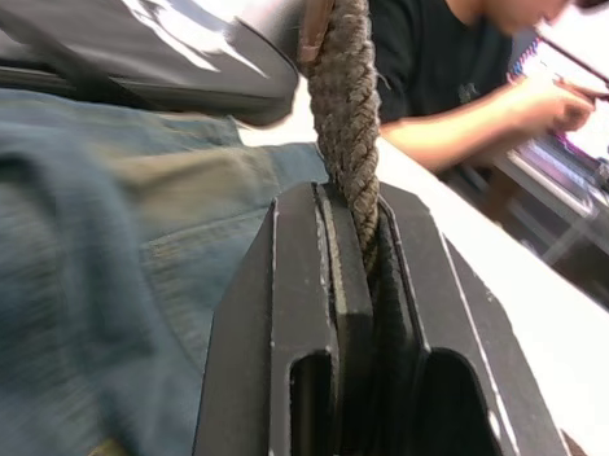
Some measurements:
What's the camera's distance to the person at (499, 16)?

78.7 centimetres or so.

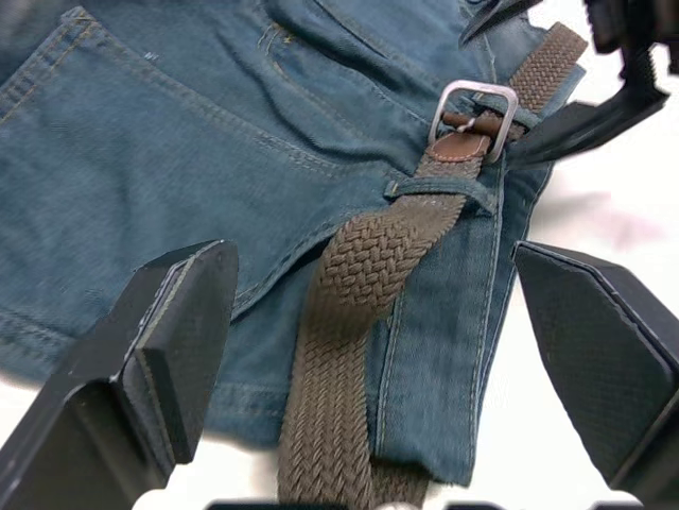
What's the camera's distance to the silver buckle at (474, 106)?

25.1 centimetres or so.

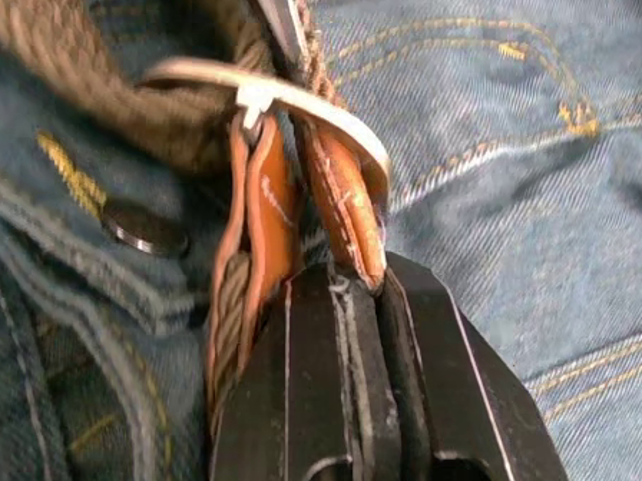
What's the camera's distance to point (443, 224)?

10.4 centimetres or so.

